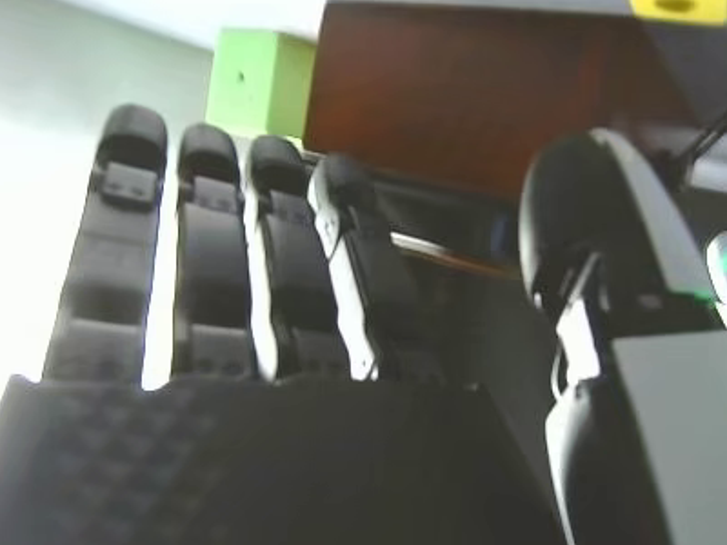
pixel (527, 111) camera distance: 0.201 metres
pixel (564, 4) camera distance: 0.193 metres
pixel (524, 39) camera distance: 0.204 metres
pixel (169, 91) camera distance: 0.456 metres
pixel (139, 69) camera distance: 0.439 metres
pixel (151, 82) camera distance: 0.446 metres
